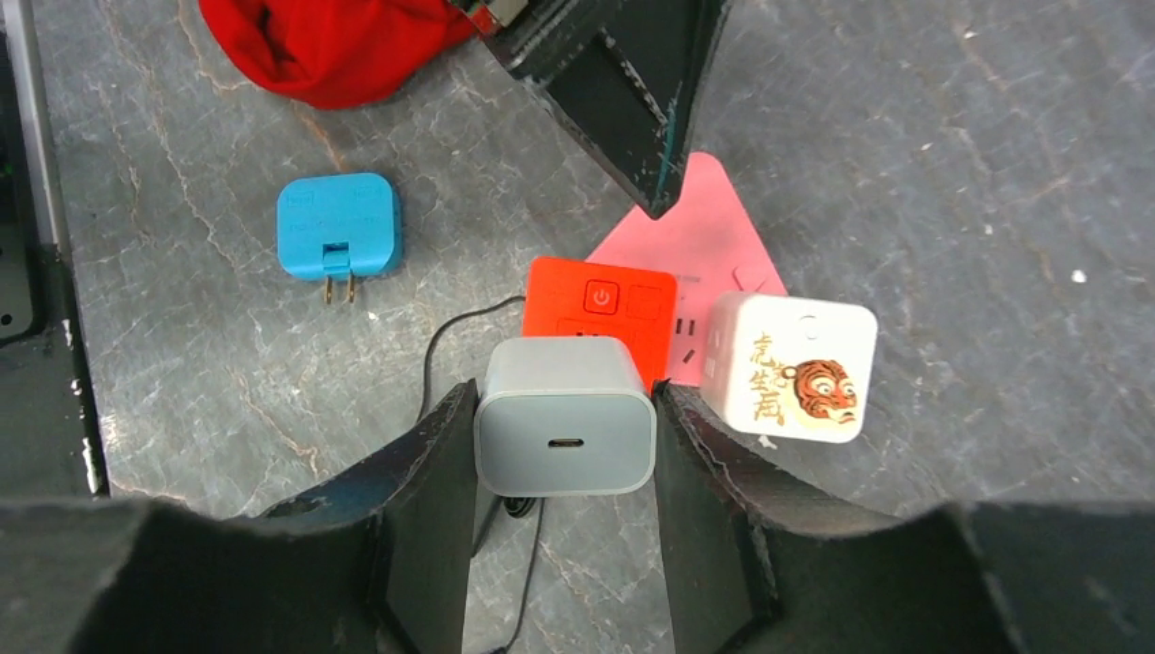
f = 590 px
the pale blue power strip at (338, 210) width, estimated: 6.7 cm
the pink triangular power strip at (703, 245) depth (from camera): 29.3 cm
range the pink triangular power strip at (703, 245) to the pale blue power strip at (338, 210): 19.8 cm
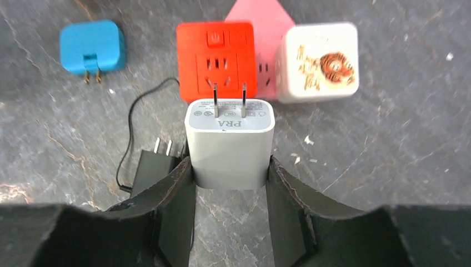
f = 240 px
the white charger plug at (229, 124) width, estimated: 4.0 cm
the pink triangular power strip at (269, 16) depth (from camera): 24.0 cm
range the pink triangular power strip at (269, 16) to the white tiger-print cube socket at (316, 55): 8.6 cm
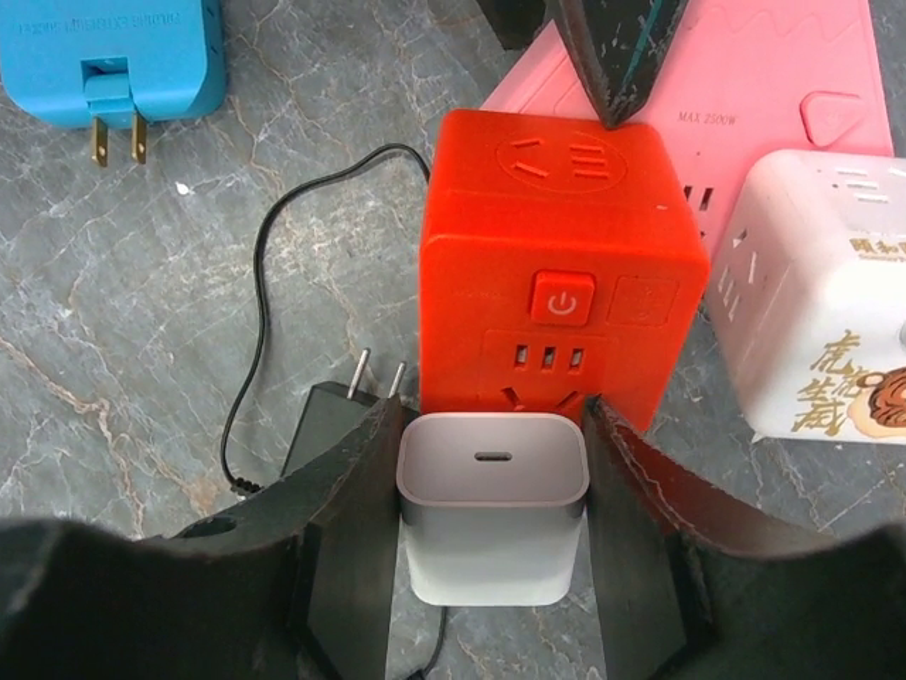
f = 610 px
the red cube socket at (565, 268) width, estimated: 5.8 cm
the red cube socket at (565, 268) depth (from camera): 12.3 cm
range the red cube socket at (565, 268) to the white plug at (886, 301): 6.8 cm
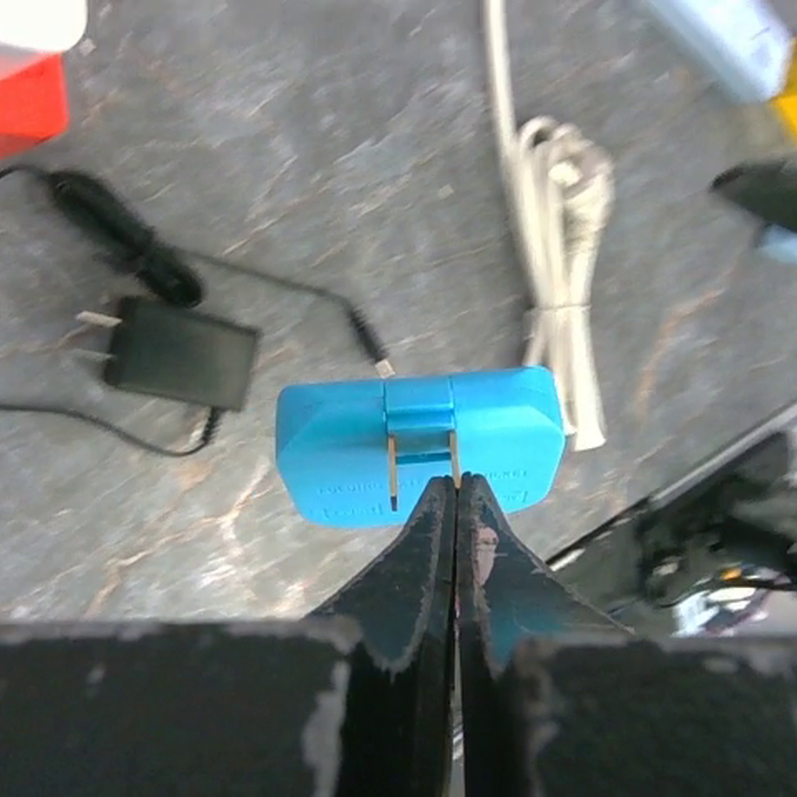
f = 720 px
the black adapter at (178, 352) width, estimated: 3.4 cm
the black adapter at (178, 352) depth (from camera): 26.3 cm
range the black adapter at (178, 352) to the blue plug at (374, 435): 13.9 cm
